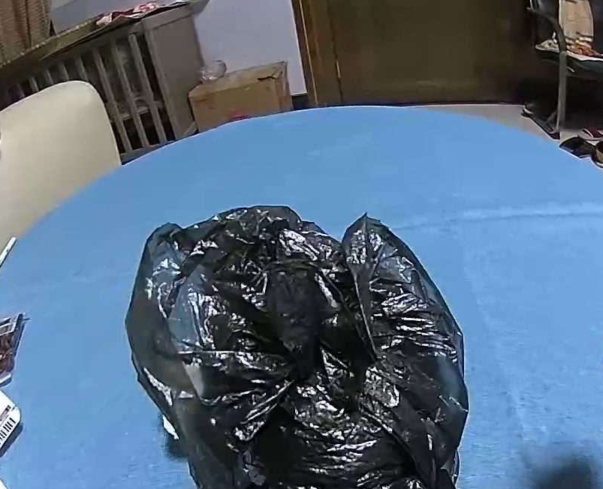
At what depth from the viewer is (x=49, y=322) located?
1.349ft

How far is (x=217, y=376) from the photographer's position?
96 millimetres

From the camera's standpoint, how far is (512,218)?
0.407 meters

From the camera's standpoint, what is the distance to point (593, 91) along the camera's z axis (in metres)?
2.265

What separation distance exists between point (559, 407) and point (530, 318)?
3.13 inches

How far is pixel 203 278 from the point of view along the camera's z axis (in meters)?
0.109

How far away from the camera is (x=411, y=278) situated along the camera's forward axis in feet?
0.383

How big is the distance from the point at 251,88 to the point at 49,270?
1840 mm

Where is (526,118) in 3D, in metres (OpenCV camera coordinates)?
(1.197, -0.767, 2.284)

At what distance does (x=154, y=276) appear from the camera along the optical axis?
112 mm

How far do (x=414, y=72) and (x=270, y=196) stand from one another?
233.4cm

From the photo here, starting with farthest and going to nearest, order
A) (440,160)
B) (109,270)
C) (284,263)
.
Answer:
1. (440,160)
2. (109,270)
3. (284,263)

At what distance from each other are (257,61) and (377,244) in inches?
103.70

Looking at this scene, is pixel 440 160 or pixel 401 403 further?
pixel 440 160

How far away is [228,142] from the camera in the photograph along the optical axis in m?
0.709

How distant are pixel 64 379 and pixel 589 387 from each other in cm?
39.5

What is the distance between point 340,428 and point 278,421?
0.045ft

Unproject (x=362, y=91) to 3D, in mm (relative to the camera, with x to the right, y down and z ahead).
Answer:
(335, -922, 2630)

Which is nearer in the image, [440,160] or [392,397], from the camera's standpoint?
[392,397]

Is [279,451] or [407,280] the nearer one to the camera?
[279,451]

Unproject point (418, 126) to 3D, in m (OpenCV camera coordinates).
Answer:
(0.161, -0.176, 0.637)

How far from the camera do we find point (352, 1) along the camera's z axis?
2.315 meters

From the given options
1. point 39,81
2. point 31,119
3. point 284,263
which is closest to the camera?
point 284,263
